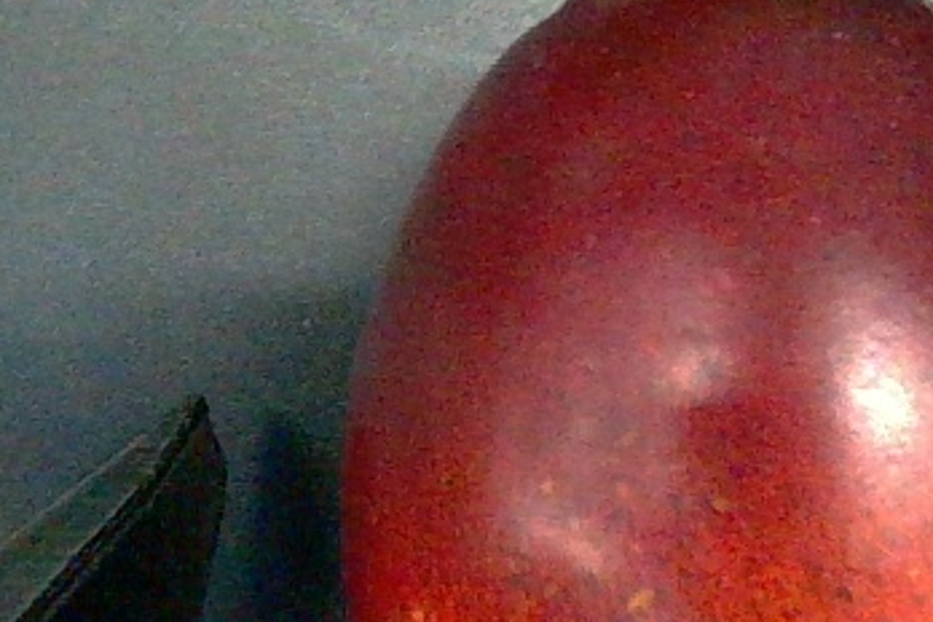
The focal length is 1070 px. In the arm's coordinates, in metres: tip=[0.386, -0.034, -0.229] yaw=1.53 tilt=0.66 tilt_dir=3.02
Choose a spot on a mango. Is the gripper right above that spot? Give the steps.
Mango: pixel (768, 443)
Spot straight below the gripper: (638, 427)
Offset right in the picture ≈ 0.002 m
Offset up in the picture ≈ 0.002 m
Picture right, in the arm's axes = (cos(yaw), sin(yaw)) = (cos(1.53), sin(1.53)) = (0.041, 0.999)
Picture up, in the arm's axes = (-sin(yaw), cos(yaw)) = (-0.999, 0.041)
Move = offset right × picture right + offset up × picture up = 0.002 × (0.041, 0.999) + 0.002 × (-0.999, 0.041) = (-0.002, 0.002) m
New position = tip + move = (0.386, -0.034) + (-0.002, 0.002) = (0.384, -0.032) m
Length of the move = √((-0.002)² + 0.002²) = 0.003 m
Lined up (within 0.02 m)? 0.003 < 0.02, so yes
